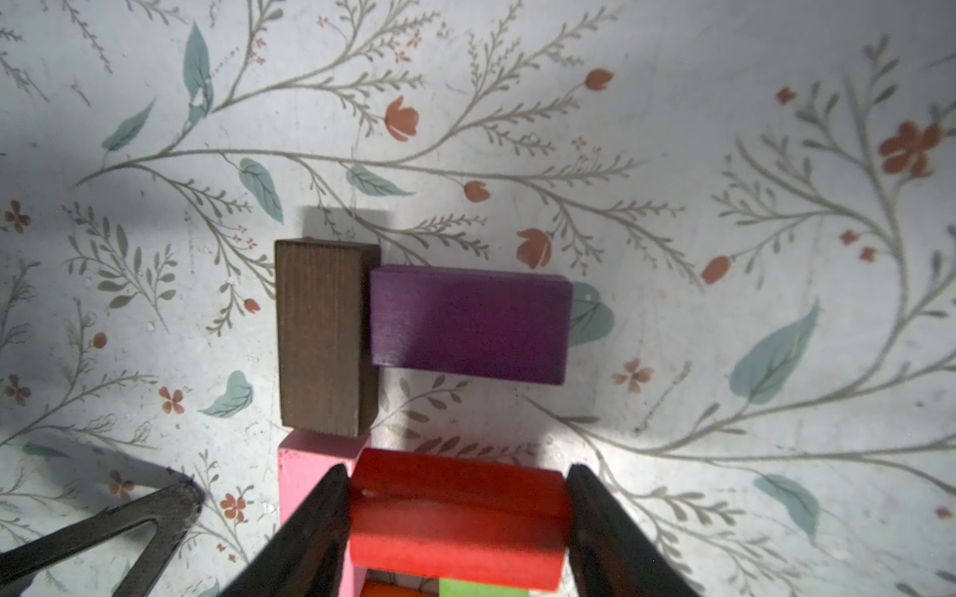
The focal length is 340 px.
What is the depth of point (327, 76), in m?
0.106
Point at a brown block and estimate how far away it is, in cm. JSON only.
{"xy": [326, 369], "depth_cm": 10.8}
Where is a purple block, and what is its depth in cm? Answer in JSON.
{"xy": [466, 322], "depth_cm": 9.8}
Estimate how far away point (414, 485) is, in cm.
9.0
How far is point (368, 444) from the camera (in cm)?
12.4
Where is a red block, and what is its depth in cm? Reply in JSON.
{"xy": [473, 521], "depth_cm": 8.8}
